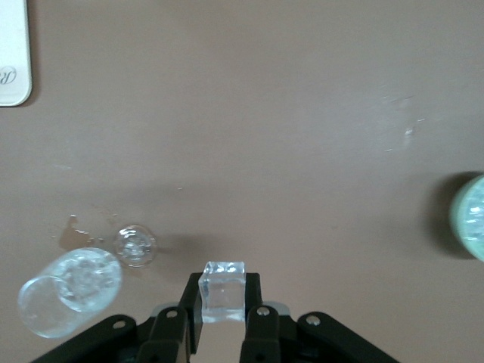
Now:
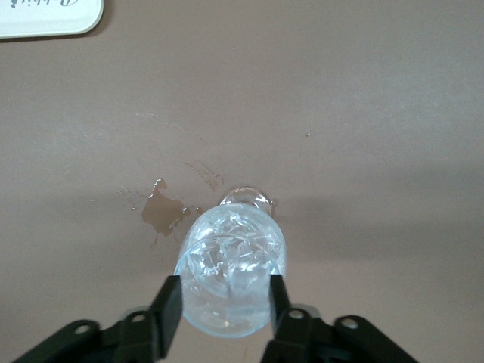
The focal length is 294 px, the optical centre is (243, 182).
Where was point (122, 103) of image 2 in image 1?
[45, 157]
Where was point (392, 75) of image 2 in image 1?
[244, 147]
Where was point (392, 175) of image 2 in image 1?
[244, 222]
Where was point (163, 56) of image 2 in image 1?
[76, 125]
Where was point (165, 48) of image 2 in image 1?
[78, 119]
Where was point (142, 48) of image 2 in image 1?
[61, 118]
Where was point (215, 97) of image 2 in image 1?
[113, 157]
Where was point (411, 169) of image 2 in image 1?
[258, 218]
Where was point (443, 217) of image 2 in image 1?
[282, 255]
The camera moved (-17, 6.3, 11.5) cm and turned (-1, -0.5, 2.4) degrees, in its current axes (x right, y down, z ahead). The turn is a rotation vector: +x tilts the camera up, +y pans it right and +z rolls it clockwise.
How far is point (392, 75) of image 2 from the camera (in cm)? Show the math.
In image 1: (244, 147)
Lens distortion: small
Without the rotation = (244, 147) rotated by (1, 0.5, -2.4) degrees = (245, 142)
Shift in x = 245 - 392 = -147 px
Pixels from centre = 245 - 243 = 2 px
Depth = (focal length * move right - pixels from centre * move ahead) / shift = (294 * (-17) - 2 * 11.5) / (-147) = (-4998 - 23) / (-147) = -5021 / (-147) = 34.2 cm
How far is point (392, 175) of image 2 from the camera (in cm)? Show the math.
In image 1: (244, 222)
Lens distortion: small
Without the rotation = (244, 222) rotated by (1, 0.5, -2.4) degrees = (248, 217)
Shift in x = 248 - 392 = -144 px
Pixels from centre = 248 - 243 = 5 px
Depth = (focal length * move right - pixels from centre * move ahead) / shift = (294 * (-17) - 5 * 11.5) / (-144) = (-4998 - 57.5) / (-144) = -5055.5 / (-144) = 35.1 cm
